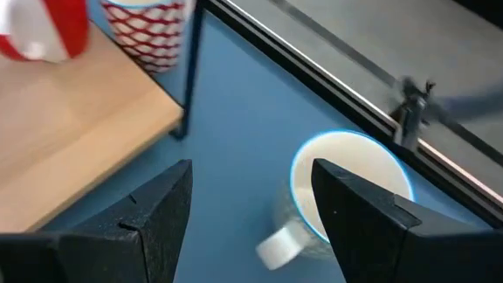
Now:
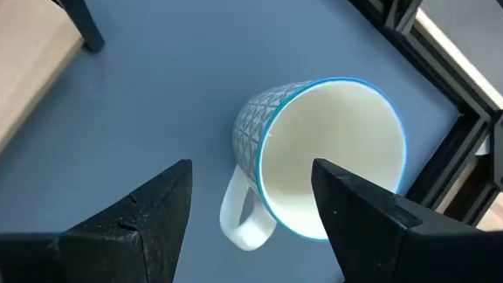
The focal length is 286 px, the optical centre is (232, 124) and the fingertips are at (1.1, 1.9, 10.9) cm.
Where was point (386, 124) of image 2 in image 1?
[391, 174]
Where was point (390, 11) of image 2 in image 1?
[397, 135]
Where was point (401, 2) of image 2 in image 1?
[403, 129]
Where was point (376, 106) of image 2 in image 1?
[378, 157]
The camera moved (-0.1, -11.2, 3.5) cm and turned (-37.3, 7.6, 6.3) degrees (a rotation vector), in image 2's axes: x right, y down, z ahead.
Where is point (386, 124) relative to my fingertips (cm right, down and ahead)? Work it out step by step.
In image 1: (391, 174)
Lens distortion: small
With the camera's turn undone = (391, 174) rotated by (37.3, -7.6, -6.3) degrees = (354, -39)
Disparity in y = -39 − 124 = -163 px
Pixels from centre = -39 − 124 = -163 px
Depth = (focal length × move down − pixels from centre × move ahead) / disparity = (286 × (-11.2) − (-163) × 3.5) / (-163) = (-3203.2 − (-570.5)) / (-163) = -2632.7 / (-163) = 16.2 cm
Right of the camera = (x − centre x) × depth / focal length = (386 − 232) × 16.2 / 286 = 8.7 cm
Down from the camera = (y − centre y) × depth / focal length = (124 − 124) × 16.2 / 286 = 0.0 cm
Offset = (right, down, depth) − fingertips = (8.7, 0.0, 16.2) − (1.1, 1.9, 10.9) = (7.6, -1.9, 5.3) cm
Between the fingers? no
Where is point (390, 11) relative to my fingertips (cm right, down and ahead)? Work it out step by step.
In image 1: (397, 135)
Lens distortion: small
With the camera's turn undone = (397, 135) rotated by (37.3, -7.6, -6.3) degrees = (369, -91)
Disparity in y = -91 − 11 = -102 px
Pixels from centre = -91 − 124 = -215 px
Depth = (focal length × move down − pixels from centre × move ahead) / disparity = (286 × (-11.2) − (-215) × 3.5) / (-102) = (-3203.2 − (-752.5)) / (-102) = -2450.7 / (-102) = 24.0 cm
Right of the camera ≈ 13.5 cm
Down from the camera ≈ -9.6 cm
Offset = (right, down, depth) − fingertips = (13.5, -9.6, 24.0) − (1.1, 1.9, 10.9) = (12.4, -11.5, 13.1) cm
Between the fingers? no
